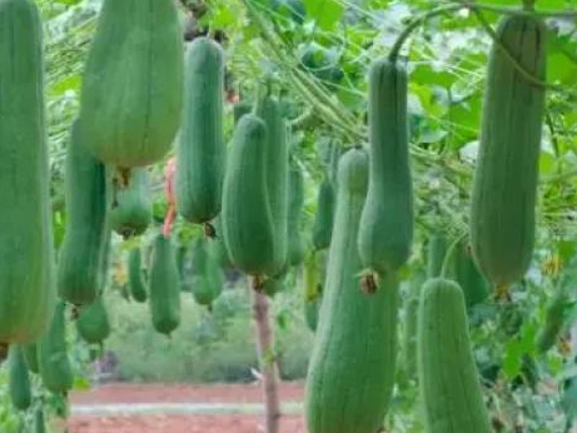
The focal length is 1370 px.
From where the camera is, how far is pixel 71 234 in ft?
7.84

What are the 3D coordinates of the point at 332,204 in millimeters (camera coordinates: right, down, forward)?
(115, -31, 3592)

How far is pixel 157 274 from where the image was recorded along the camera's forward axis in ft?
16.7

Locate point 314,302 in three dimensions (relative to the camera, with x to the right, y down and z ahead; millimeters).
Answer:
(111, 362, 5771)

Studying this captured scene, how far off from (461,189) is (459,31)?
1.38 feet

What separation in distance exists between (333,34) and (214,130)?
0.90 m

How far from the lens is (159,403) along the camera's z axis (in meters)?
21.5

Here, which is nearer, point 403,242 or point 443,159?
point 403,242

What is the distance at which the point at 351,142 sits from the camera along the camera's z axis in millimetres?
3049

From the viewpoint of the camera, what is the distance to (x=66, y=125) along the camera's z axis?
430 cm

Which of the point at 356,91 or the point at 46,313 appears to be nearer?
the point at 46,313

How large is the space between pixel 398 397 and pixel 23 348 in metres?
2.83

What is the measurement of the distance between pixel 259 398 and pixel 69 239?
66.7 feet

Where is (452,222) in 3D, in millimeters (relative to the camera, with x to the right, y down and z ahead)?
(456, 16, 3816)

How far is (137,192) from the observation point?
2814 mm

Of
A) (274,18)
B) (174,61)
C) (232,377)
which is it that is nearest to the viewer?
(174,61)

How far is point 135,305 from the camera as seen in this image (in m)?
22.3

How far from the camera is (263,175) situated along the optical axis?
251 centimetres

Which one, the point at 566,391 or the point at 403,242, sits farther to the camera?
the point at 566,391

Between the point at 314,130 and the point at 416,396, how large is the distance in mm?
3991

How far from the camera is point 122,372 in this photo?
77.8 feet

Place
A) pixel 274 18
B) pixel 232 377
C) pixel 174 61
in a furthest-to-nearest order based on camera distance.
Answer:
pixel 232 377 > pixel 274 18 > pixel 174 61

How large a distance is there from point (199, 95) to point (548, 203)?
1.50 metres
